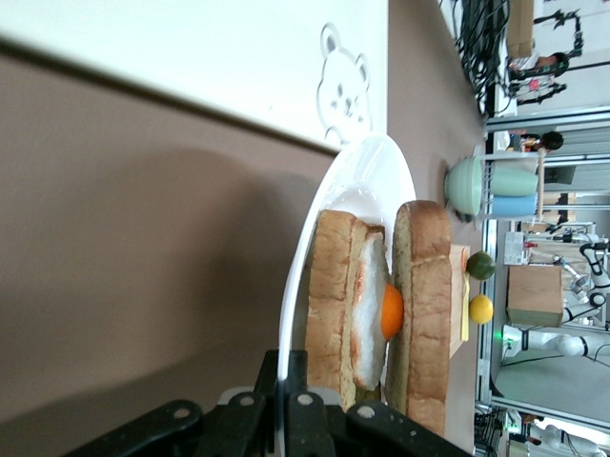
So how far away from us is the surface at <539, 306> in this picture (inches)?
96.7 inches
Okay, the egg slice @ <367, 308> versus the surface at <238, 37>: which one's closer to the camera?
the egg slice @ <367, 308>
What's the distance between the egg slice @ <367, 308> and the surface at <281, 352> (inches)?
2.3 inches
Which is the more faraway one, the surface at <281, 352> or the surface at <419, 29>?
the surface at <419, 29>
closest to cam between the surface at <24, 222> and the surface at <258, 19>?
the surface at <24, 222>
